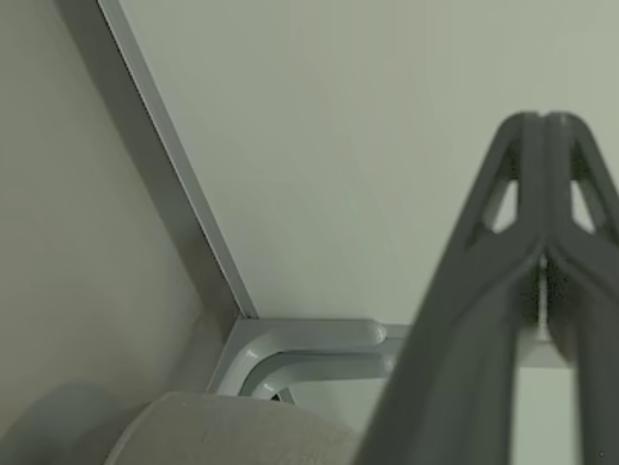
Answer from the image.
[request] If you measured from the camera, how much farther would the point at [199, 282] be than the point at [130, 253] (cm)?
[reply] Around 14.0 centimeters deeper.
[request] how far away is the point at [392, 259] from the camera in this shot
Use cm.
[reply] Around 87.3 centimeters.
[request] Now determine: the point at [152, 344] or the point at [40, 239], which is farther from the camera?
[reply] I think the point at [152, 344].
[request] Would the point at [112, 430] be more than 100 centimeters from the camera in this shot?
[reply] no
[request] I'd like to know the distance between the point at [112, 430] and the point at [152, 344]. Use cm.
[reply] They're about 22.5 centimeters apart.
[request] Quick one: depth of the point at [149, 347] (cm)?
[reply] I'd say 96.2 centimeters.
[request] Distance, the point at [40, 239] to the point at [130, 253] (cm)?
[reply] roughly 13.8 centimeters
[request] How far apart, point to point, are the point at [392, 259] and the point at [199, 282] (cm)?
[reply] Roughly 29.1 centimeters.
